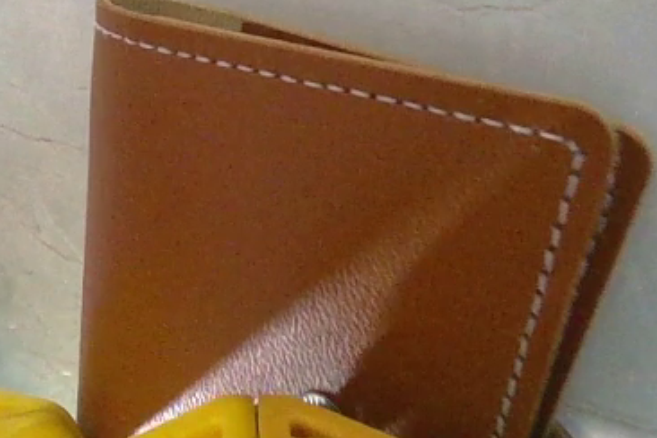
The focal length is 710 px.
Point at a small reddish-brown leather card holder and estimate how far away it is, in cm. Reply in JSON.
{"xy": [376, 232], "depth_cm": 8.1}
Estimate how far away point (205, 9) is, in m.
0.108
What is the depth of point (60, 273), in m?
0.146
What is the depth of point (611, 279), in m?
0.085
